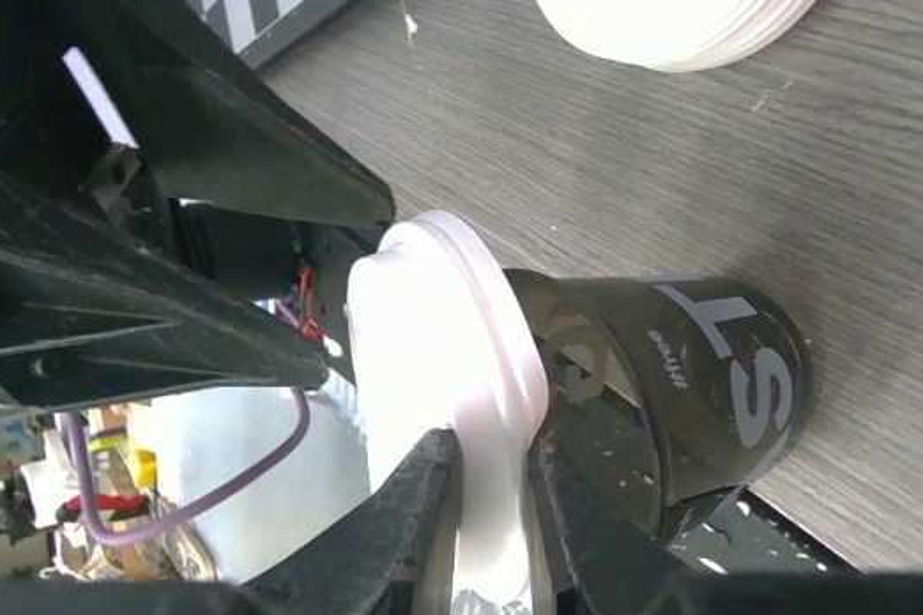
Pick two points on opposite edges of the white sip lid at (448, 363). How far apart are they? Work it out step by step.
Physical span ≈ 7.9 cm
Edges: (427, 212), (481, 594)
Apparent span = √((481 - 427)² + (594 - 212)²) = 386 px
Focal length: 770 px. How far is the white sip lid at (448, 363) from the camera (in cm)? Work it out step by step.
Depth = focal length × physical span / apparent span = 770 × 7.9 / 386 = 15.8 cm
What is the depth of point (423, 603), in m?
0.09
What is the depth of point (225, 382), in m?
0.19
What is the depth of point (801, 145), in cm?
22.1
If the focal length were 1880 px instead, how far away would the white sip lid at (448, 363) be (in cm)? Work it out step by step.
Depth = focal length × physical span / apparent span = 1880 × 7.9 / 386 = 38.5 cm
